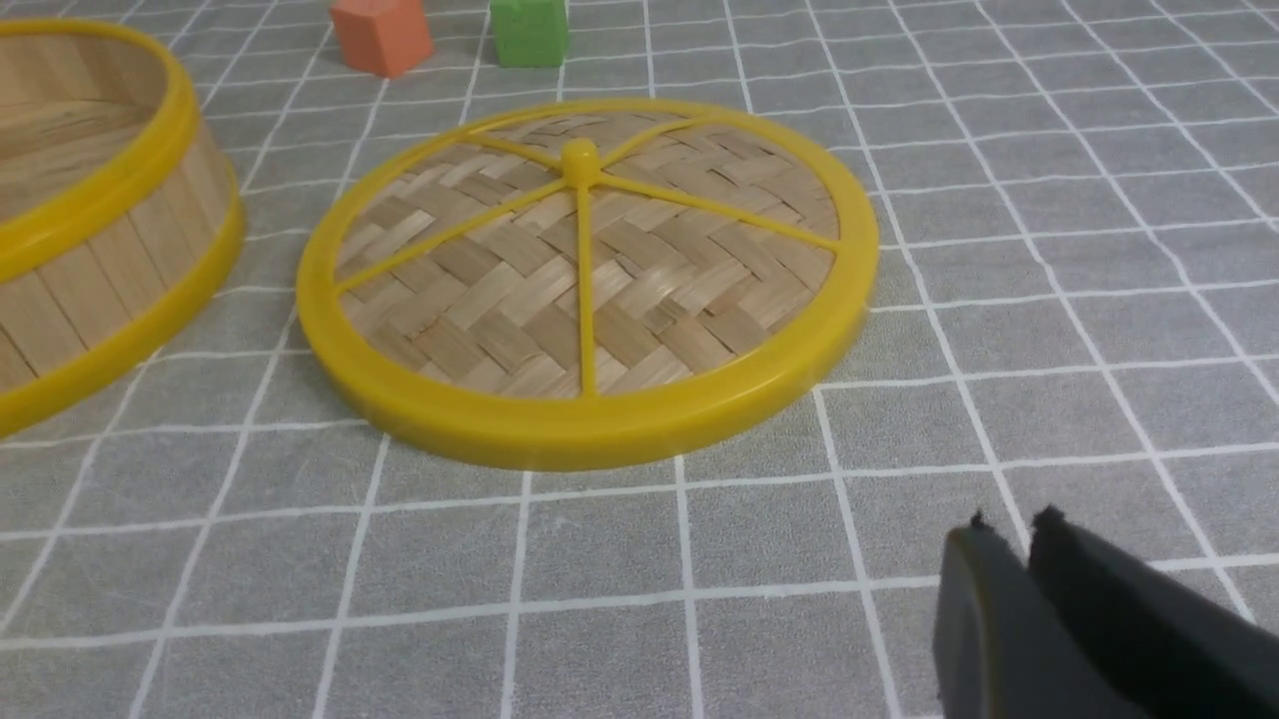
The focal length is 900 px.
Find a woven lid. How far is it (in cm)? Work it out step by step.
Location: (712, 208)
Endpoints: (336, 272), (838, 237)
Size in the image = √((838 - 336)² + (272 - 237)²) = 503 px
Real size ≈ 19.1 cm
Distance from the camera = focal length · real size / size in the image = 900 · 19.1 / 503 = 34.2 cm
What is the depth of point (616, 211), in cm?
34.0
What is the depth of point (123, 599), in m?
0.268
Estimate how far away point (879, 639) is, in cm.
24.2
